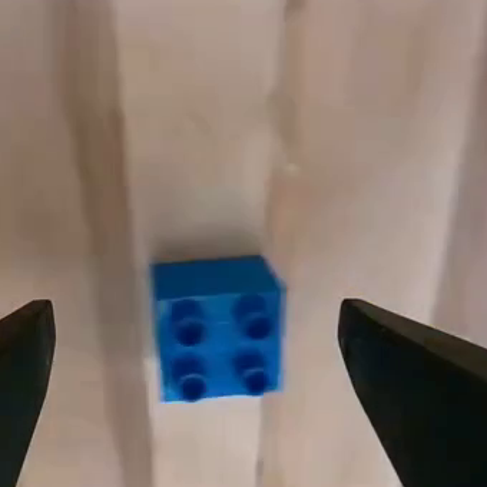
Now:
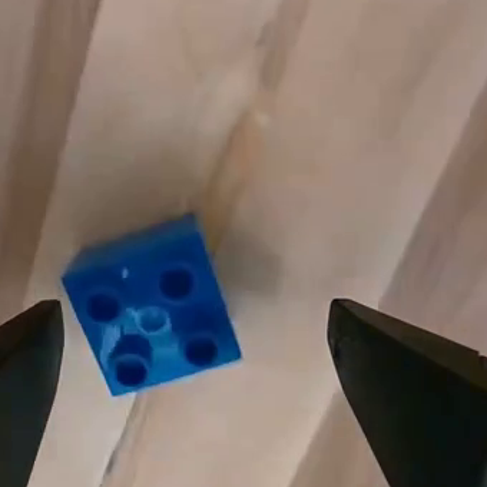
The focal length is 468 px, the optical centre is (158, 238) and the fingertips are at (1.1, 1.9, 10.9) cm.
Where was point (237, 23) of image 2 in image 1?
[248, 93]
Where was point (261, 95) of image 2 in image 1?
[285, 149]
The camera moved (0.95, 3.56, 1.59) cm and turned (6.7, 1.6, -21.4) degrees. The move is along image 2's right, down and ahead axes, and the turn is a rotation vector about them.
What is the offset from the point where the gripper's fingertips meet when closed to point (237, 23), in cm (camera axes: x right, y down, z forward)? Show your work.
Match in image 1: (248, 93)
Lens distortion: small
With the camera's turn undone = (248, 93) rotated by (-6.7, -1.6, 21.4) degrees = (268, 189)
Shift in y = 189 - 23 = 166 px
Pixels from centre = 189 - 238 = -49 px
Depth = (focal length × move down - pixels from centre × move ahead) / shift = (468 × 3.56 - (-49) × 1.59) / 166 = (1666.08 - (-77.91)) / 166 = 1743.99 / 166 = 10.5 cm
Right of the camera = (x - centre x) × depth / focal length = (237 - 158) × 10.5 / 468 = 1.8 cm
Down from the camera = (y - centre y) × depth / focal length = (23 - 238) × 10.5 / 468 = -4.8 cm
Offset = (right, down, depth) - fingertips = (1.8, -4.8, 10.5) - (1.1, 1.9, 10.9) = (0.7, -6.7, -0.4) cm
Would closing now pinch that exact spot? no
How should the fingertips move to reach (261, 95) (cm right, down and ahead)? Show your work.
Match in image 1: (285, 149)
Lens distortion: small
With the camera's turn undone = (285, 149) rotated by (-6.7, -1.6, 21.4) degrees = (283, 253)
Shift in y = 253 - 95 = 158 px
Pixels from centre = 253 - 238 = 15 px
Depth = (focal length × move down - pixels from centre × move ahead) / shift = (468 × 3.56 - 15 × 1.59) / 158 = (1666.08 - 23.85) / 158 = 1642.23 / 158 = 10.4 cm
Right of the camera = (x - centre x) × depth / focal length = (261 - 158) × 10.4 / 468 = 2.3 cm
Down from the camera = (y - centre y) × depth / focal length = (95 - 238) × 10.4 / 468 = -3.2 cm
Offset = (right, down, depth) - fingertips = (2.3, -3.2, 10.4) - (1.1, 1.9, 10.9) = (1.2, -5.1, -0.5) cm
Would closing now pinch that exact spot? no
